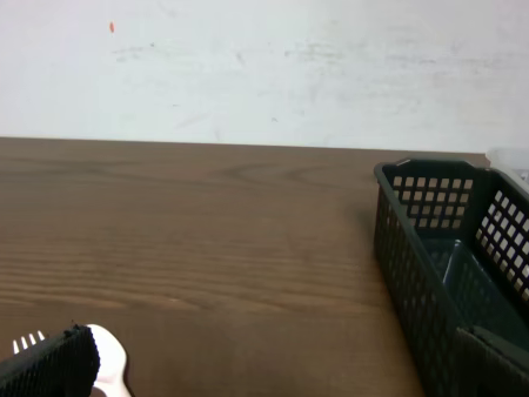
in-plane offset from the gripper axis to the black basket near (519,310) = 8.3 in right; 5.7 in down
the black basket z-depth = 12.7 in
